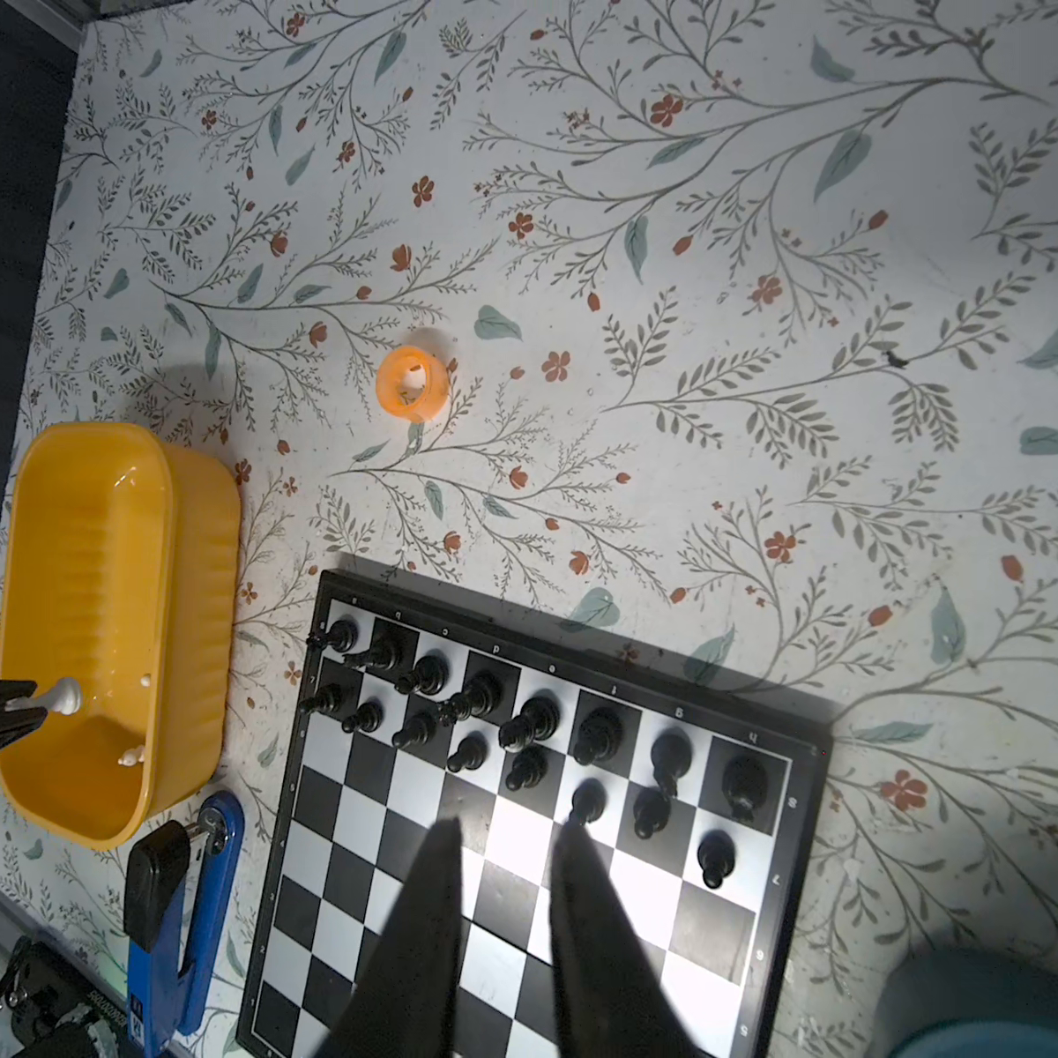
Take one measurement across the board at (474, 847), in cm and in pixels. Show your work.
Actual size ≈ 28.7 cm
Endpoints: (277, 811), (796, 906)
Size in the image = √((796 − 277)² + (906 − 811)²) = 528 px
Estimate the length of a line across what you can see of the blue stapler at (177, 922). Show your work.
Actual size ≈ 6.6 cm
Endpoints: (124, 912), (222, 932)
Size in the image = √((222 − 124)² + (932 − 912)²) = 100 px
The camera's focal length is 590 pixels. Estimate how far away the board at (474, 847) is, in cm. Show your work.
Depth = focal length × actual size ÷ size in the image = 590 × 28.7 ÷ 528 = 32.1 cm
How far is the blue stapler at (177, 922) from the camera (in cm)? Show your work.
Depth = focal length × actual size ÷ size in the image = 590 × 6.6 ÷ 100 = 38.9 cm
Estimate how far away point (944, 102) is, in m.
0.256
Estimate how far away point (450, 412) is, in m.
0.349
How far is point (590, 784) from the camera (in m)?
0.287
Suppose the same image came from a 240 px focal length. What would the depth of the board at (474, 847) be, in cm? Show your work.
Depth = focal length × actual size ÷ size in the image = 240 × 28.7 ÷ 528 = 13.0 cm
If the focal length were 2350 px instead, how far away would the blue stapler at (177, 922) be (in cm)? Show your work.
Depth = focal length × actual size ÷ size in the image = 2350 × 6.6 ÷ 100 = 155.1 cm
